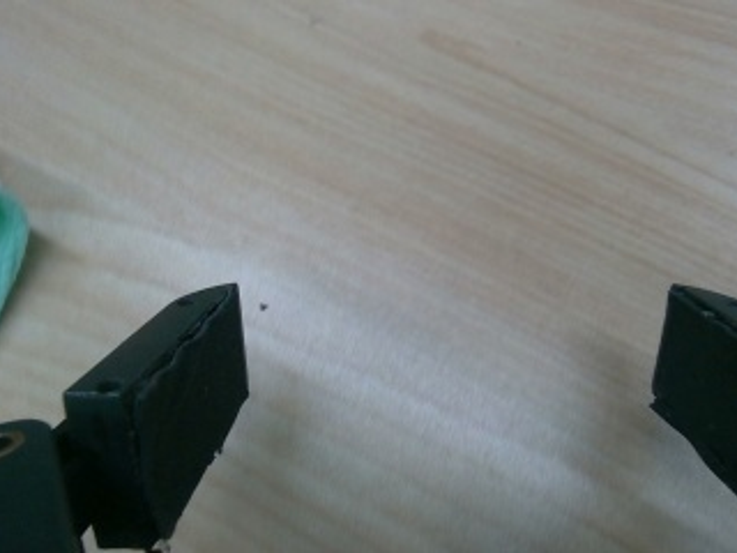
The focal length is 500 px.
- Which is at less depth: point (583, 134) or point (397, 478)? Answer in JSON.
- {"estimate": "point (397, 478)"}
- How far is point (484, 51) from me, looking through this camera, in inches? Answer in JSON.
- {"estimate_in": 5.9}
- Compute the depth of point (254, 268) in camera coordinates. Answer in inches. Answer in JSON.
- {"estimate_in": 5.0}
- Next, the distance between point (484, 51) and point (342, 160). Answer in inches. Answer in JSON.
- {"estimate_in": 2.2}
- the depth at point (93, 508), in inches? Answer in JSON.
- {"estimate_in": 2.5}
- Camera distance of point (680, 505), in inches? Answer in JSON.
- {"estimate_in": 3.7}
